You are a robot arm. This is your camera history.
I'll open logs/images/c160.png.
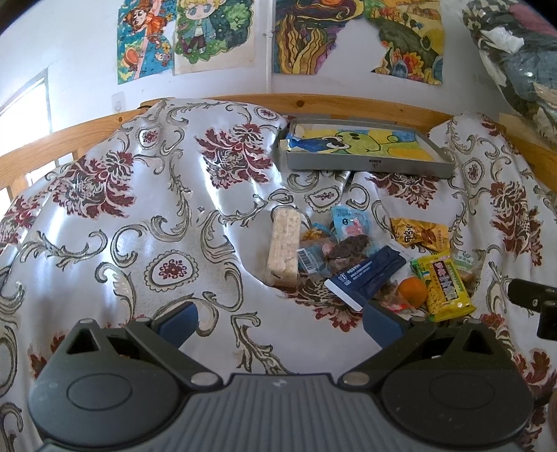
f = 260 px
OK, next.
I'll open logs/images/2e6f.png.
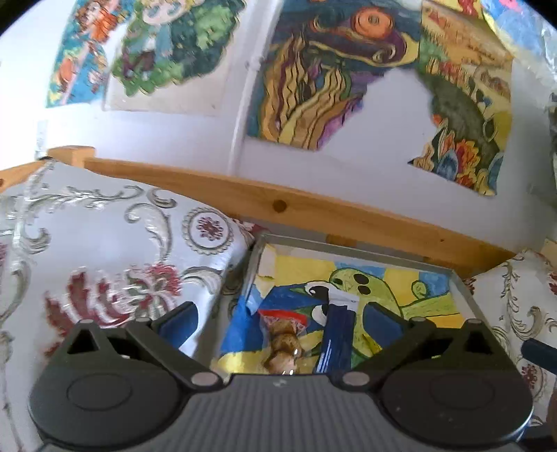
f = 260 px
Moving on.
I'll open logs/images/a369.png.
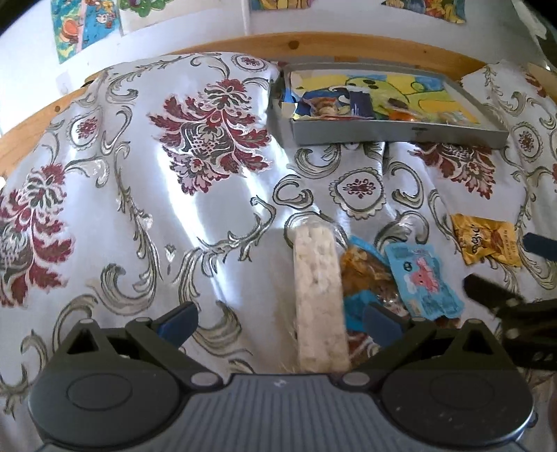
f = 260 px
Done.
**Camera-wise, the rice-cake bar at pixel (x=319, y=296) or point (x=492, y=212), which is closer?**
The rice-cake bar at pixel (x=319, y=296) and point (x=492, y=212) differ in depth, and the closer of them is the rice-cake bar at pixel (x=319, y=296).

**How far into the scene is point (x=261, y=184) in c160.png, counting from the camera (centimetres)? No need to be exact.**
From the look of it, point (x=261, y=184) in c160.png is 46 centimetres from the camera.

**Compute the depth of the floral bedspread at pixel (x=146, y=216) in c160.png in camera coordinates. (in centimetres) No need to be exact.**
The scene depth at the floral bedspread at pixel (x=146, y=216) in c160.png is 34 centimetres.

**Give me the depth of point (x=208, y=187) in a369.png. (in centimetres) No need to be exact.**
Measured from the camera, point (x=208, y=187) in a369.png is 27 centimetres away.

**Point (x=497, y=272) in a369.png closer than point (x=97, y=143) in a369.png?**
yes

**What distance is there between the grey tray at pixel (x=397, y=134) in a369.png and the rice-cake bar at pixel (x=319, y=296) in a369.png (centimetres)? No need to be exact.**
Measured in 3D, the distance from the grey tray at pixel (x=397, y=134) in a369.png to the rice-cake bar at pixel (x=319, y=296) in a369.png is 24 centimetres.

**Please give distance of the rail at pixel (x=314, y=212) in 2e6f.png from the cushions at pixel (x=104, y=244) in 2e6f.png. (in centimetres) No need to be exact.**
The actual distance between the rail at pixel (x=314, y=212) in 2e6f.png and the cushions at pixel (x=104, y=244) in 2e6f.png is close to 29 centimetres.

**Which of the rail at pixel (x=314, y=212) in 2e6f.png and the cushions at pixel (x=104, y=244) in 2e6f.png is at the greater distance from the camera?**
Between the rail at pixel (x=314, y=212) in 2e6f.png and the cushions at pixel (x=104, y=244) in 2e6f.png, the object deeper in the scene is the rail.

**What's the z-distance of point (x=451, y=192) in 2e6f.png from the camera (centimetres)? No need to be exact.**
From the lens, point (x=451, y=192) in 2e6f.png is about 43 centimetres away.

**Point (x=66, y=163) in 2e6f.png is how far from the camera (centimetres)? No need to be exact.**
The camera sees point (x=66, y=163) in 2e6f.png at a depth of 34 centimetres.

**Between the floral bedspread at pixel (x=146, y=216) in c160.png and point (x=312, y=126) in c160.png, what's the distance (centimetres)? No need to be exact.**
The direct distance between the floral bedspread at pixel (x=146, y=216) in c160.png and point (x=312, y=126) in c160.png works out to 50 centimetres.

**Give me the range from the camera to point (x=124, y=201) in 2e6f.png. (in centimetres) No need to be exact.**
The scene depth at point (x=124, y=201) in 2e6f.png is 25 centimetres.

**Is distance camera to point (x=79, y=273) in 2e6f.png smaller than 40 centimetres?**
yes

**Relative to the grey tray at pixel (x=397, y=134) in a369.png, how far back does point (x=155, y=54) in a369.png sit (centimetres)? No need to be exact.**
Taking the grey tray at pixel (x=397, y=134) in a369.png as the reference, point (x=155, y=54) in a369.png is farther away by 15 centimetres.

